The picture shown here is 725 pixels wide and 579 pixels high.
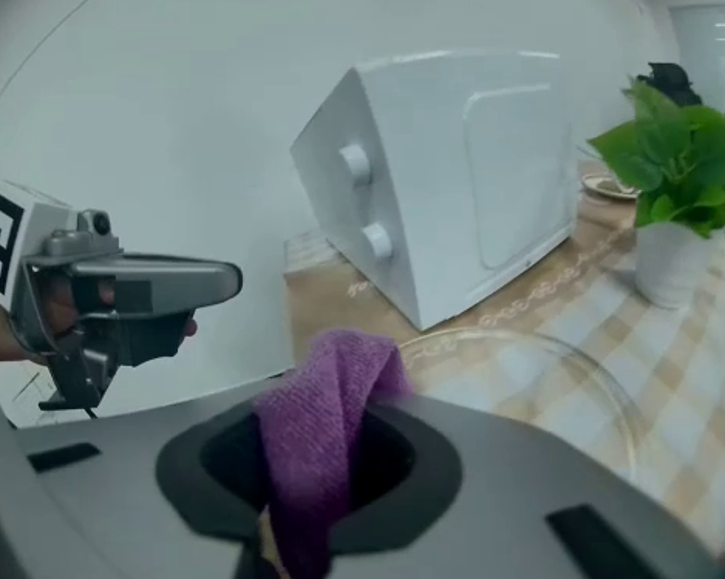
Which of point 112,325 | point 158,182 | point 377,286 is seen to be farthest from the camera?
point 158,182

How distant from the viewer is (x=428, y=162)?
16.6cm

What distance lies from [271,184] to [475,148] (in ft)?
2.522

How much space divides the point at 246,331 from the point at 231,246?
423mm

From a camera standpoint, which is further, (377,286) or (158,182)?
(158,182)

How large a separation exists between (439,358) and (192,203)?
0.922 metres

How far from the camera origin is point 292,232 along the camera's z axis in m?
0.864

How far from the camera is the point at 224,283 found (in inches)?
5.12

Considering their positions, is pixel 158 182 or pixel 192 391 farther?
pixel 192 391

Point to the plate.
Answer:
(546, 374)

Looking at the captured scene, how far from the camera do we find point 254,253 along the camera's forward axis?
2.803 ft

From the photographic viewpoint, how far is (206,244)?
77.2 centimetres

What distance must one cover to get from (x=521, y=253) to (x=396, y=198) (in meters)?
0.189

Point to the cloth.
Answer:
(325, 406)

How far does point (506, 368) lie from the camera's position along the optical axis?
0.204m

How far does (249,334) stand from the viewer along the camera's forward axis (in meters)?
1.017

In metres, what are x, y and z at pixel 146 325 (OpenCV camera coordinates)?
(-0.164, 0.032, 0.133)

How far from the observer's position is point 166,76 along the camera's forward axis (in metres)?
0.432

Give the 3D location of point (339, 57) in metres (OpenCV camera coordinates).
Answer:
(-0.041, -0.828, 0.609)
